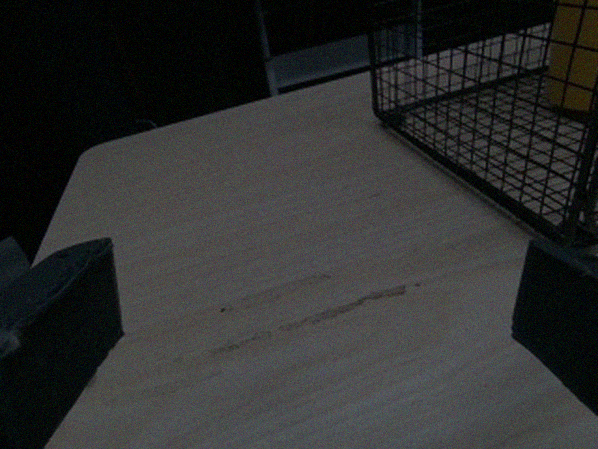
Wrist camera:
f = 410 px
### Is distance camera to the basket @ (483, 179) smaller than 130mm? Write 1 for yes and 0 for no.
0

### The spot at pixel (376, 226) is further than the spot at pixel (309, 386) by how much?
Something like 79mm.

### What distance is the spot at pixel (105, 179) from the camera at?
It's roughly 369mm from the lens.

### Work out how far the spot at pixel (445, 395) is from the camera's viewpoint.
149mm or so.

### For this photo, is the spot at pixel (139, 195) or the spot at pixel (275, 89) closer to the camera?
The closer one is the spot at pixel (139, 195).

